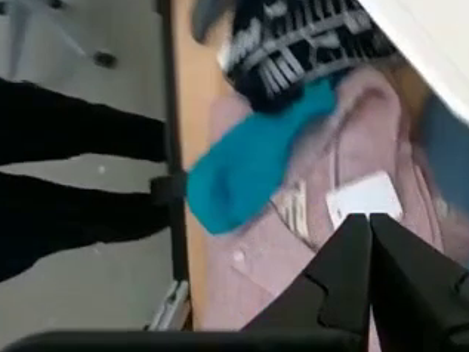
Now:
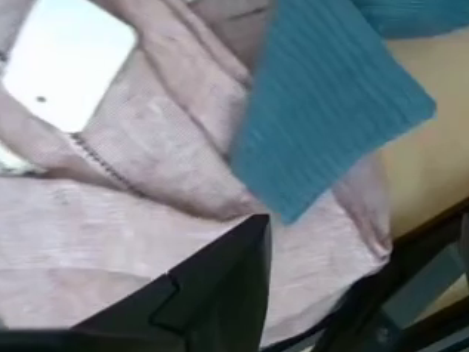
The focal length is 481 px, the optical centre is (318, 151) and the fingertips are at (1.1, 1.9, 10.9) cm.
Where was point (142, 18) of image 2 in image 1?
[410, 209]
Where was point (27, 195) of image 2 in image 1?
[293, 249]
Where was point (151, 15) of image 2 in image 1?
[416, 210]
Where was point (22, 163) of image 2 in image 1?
[305, 233]
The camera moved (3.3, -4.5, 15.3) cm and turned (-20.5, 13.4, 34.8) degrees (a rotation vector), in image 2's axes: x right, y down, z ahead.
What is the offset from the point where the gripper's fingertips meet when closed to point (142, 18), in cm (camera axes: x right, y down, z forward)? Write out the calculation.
In image 1: (410, 209)
Lens distortion: small
Without the rotation = (410, 209) rotated by (20.5, -13.4, -34.8) degrees = (268, 14)
Disparity in x = 268 − 142 = 126 px
Pixels from centre = 268 − 318 = -50 px
Depth = (focal length × move right − pixels from centre × move ahead) / disparity = (481 × 3.3 − (-50) × 15.3) / 126 = (1587.3 − (-765)) / 126 = 2352.3 / 126 = 18.7 cm
Right of the camera = (x − centre x) × depth / focal length = (142 − 318) × 18.7 / 481 = -6.8 cm
Down from the camera = (y − centre y) × depth / focal length = (18 − 151) × 18.7 / 481 = -5.2 cm
Offset = (right, down, depth) − fingertips = (-6.8, -5.2, 18.7) − (1.1, 1.9, 10.9) = (-7.9, -7.1, 7.8) cm
Between the fingers? no
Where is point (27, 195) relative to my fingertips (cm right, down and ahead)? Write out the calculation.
In image 1: (293, 249)
Lens distortion: small
Without the rotation = (293, 249) rotated by (20.5, -13.4, -34.8) degrees = (194, 116)
Disparity in x = 194 − 27 = 167 px
Pixels from centre = 194 − 318 = -124 px
Depth = (focal length × move right − pixels from centre × move ahead) / disparity = (481 × 3.3 − (-124) × 15.3) / 167 = (1587.3 − (-1897.2)) / 167 = 3484.5 / 167 = 20.9 cm
Right of the camera ≈ -12.8 cm
Down from the camera ≈ 1.9 cm
Offset = (right, down, depth) − fingertips = (-12.8, 1.9, 20.9) − (1.1, 1.9, 10.9) = (-13.9, 0.0, 10.0) cm
Between the fingers? no
